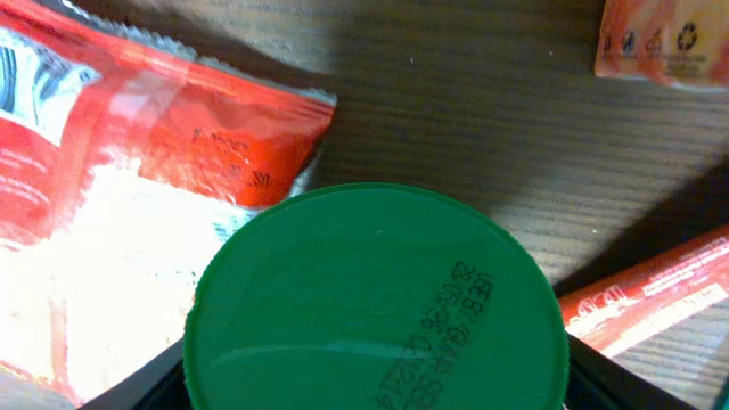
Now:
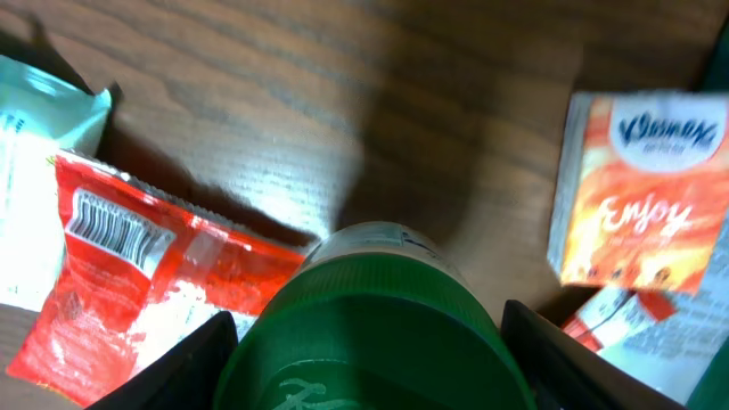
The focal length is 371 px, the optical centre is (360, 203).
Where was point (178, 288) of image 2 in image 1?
[106, 158]
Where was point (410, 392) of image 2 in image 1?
moved
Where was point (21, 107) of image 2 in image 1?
out of view
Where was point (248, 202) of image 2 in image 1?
[221, 27]
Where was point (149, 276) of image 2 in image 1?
[56, 139]
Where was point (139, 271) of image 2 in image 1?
[42, 136]
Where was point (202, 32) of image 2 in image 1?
out of view
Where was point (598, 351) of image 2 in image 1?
out of view
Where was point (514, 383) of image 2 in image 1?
on the gripper
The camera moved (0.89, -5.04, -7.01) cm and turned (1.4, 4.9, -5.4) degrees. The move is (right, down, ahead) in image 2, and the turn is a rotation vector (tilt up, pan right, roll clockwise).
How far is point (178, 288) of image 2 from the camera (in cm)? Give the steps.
In image 1: (106, 158)
Lens distortion: small
Corrected for the turn = (106, 158) rotated by (-1.4, -4.9, 5.4) degrees = (63, 138)
Disparity in y = 138 - 288 = -150 px
Pixels from centre = 138 - 203 = -65 px
Depth = (focal length * move down - pixels from centre * move ahead) / disparity = (371 * (-5.04) - (-65) * (-7.01)) / (-150) = (-1869.84 - 455.65) / (-150) = -2325.49 / (-150) = 15.5 cm
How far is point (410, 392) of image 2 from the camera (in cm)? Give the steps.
In image 1: it moved, so can't triangulate
Depth ~ 7.2 cm
